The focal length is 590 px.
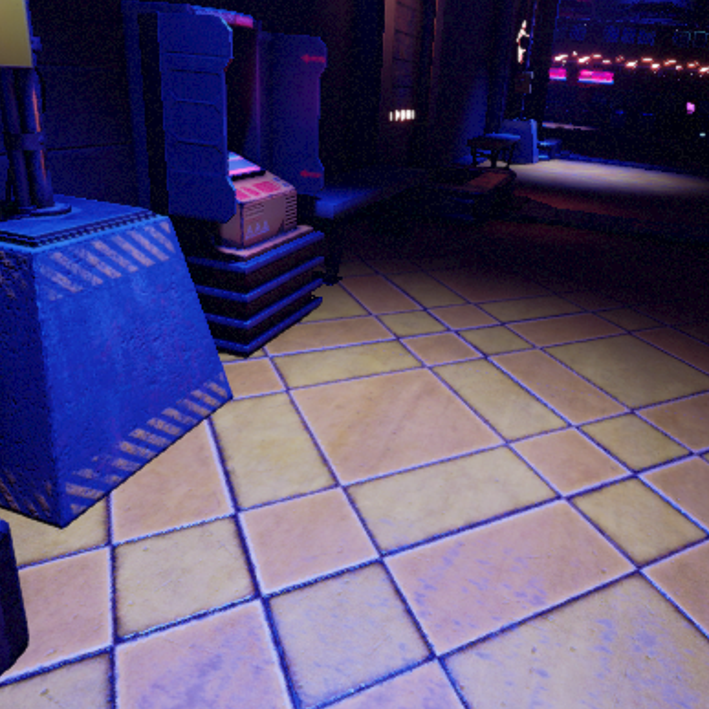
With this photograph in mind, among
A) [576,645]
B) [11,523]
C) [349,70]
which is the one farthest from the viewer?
[349,70]

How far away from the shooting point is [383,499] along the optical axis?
8.56 feet

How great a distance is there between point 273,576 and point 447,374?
175 cm

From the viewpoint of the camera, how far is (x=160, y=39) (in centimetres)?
301

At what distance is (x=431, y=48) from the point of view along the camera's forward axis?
8.45 m

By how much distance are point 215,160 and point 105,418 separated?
1430 millimetres

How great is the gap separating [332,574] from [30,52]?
2.18 m

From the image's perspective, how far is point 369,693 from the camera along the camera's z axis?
73.3 inches

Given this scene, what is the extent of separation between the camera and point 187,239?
3.66 meters

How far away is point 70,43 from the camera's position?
12.0 feet

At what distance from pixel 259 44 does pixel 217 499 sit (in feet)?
9.22

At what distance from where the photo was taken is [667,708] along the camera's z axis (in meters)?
1.78

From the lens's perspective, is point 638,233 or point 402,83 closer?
point 638,233

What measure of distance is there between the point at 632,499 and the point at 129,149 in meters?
3.94

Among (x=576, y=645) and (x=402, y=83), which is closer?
(x=576, y=645)

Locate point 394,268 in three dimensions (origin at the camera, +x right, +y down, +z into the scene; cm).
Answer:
(40, -84, 551)

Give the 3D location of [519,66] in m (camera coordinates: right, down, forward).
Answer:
(4.71, -8.24, 15.42)

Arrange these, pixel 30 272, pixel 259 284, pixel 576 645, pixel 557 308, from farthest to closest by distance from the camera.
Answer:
pixel 557 308 → pixel 259 284 → pixel 30 272 → pixel 576 645

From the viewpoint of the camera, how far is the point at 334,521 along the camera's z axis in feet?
8.19

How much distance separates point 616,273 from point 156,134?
4451 mm

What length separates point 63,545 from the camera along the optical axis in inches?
94.5

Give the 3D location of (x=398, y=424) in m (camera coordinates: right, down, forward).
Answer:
(0.25, 0.35, 3.13)

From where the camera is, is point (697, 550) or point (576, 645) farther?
point (697, 550)
